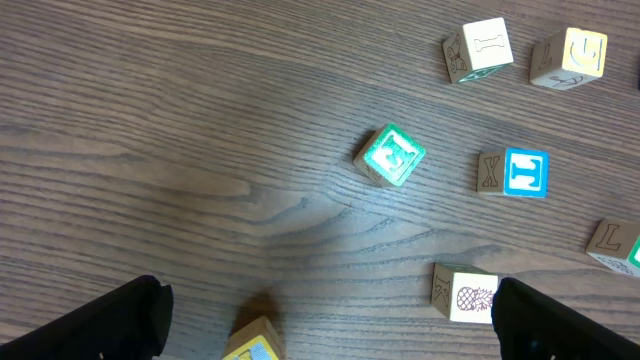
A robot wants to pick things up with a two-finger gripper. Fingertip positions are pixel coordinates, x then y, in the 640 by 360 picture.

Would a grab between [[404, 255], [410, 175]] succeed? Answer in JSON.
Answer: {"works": false, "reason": "finger_hits_object"}

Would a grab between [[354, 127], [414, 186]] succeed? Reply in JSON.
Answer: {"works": true}

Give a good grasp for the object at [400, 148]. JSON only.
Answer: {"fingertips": [[352, 134], [412, 183]]}

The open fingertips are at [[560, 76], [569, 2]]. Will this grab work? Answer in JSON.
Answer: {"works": false, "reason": "finger_hits_object"}

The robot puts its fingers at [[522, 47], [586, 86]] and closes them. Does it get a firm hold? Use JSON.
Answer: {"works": true}

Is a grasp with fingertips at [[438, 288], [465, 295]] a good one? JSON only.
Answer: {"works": false, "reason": "too_narrow"}

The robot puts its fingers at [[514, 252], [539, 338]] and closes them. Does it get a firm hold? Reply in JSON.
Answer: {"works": false, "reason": "misses"}

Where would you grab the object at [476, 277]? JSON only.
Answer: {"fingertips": [[430, 315], [472, 254]]}

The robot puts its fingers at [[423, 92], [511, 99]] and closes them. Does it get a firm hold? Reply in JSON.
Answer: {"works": false, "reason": "slips"}

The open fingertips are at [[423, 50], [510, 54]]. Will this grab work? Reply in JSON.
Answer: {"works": true}

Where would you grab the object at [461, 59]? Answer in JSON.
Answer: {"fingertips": [[418, 62], [516, 53]]}

